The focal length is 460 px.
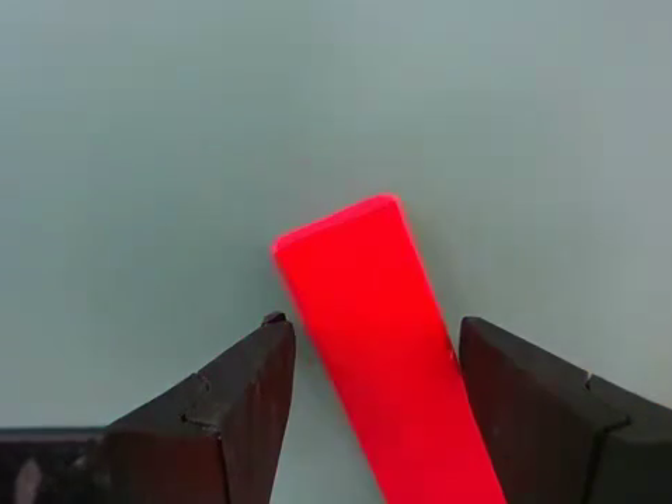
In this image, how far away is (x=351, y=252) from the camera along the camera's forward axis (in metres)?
0.10

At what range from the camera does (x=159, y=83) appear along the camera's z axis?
0.10 m

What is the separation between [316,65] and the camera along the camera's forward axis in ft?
0.34

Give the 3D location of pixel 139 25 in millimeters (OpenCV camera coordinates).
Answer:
(-43, -49, 99)

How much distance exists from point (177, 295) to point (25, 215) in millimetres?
38

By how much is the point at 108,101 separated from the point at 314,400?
89mm

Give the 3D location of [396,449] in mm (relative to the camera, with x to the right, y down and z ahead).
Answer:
(15, 48, 110)

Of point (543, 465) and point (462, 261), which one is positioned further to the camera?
point (462, 261)

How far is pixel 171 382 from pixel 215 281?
29 millimetres

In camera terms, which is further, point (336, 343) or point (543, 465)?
point (336, 343)

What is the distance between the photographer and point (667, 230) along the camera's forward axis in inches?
4.88

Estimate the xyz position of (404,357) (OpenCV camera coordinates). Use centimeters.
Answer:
(1.6, 2.4, 10.5)

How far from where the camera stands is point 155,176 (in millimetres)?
105

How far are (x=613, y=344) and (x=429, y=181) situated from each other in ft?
0.24

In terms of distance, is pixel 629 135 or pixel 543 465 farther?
pixel 629 135

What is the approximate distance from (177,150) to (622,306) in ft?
0.41

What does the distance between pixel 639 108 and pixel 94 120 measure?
0.13 meters

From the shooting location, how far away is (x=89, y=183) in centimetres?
10.4

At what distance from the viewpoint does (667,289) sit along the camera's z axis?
0.420ft

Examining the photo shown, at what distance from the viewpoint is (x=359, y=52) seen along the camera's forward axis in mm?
105

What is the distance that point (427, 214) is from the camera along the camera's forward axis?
0.377ft
